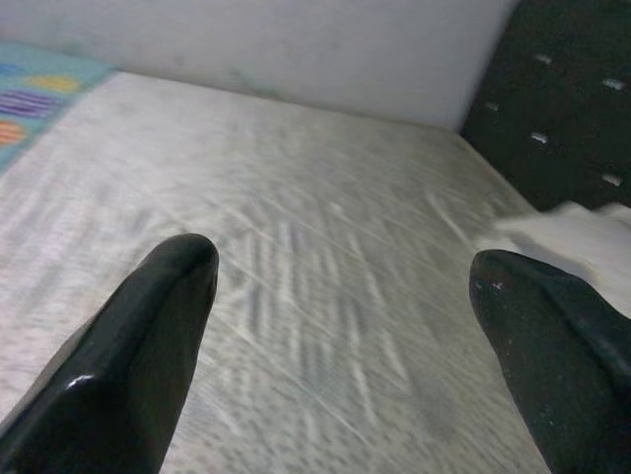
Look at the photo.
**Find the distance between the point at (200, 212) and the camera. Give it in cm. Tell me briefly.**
The depth of the point at (200, 212) is 73.4 centimetres.

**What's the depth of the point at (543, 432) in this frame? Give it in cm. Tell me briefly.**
The point at (543, 432) appears at a camera distance of 7.4 centimetres.

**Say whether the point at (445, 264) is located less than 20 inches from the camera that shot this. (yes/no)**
No.

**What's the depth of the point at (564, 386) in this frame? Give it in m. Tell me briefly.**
The range from the camera to the point at (564, 386) is 0.068 metres.

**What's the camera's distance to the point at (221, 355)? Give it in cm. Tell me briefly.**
From the lens, the point at (221, 355) is about 50.0 centimetres away.

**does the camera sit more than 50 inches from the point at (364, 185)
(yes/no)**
No.

